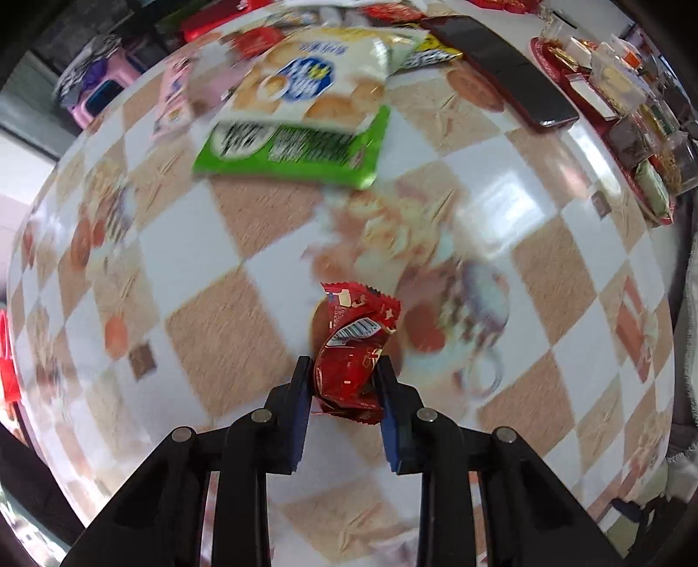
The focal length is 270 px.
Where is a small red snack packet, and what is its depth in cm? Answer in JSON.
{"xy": [354, 349], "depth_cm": 9.9}
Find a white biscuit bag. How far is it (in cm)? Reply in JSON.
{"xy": [310, 79], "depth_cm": 11.3}
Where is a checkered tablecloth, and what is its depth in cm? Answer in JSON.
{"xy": [244, 349], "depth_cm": 12.0}
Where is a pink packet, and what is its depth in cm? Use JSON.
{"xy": [175, 100], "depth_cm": 11.9}
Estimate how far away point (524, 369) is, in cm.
11.4
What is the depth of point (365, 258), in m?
0.121
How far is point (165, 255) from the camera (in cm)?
12.6
